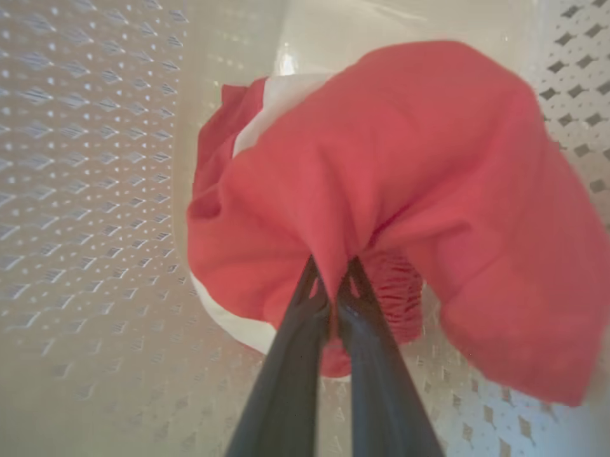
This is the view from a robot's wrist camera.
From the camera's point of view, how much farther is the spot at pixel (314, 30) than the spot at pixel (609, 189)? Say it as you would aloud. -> Eight centimetres.
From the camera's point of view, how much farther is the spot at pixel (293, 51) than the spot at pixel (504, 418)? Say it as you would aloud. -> Seven centimetres.
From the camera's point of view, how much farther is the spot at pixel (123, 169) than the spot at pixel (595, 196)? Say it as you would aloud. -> Six centimetres.
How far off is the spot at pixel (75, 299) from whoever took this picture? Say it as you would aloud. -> Sixteen centimetres.
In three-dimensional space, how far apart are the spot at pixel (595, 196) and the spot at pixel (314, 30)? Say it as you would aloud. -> Seventeen centimetres.
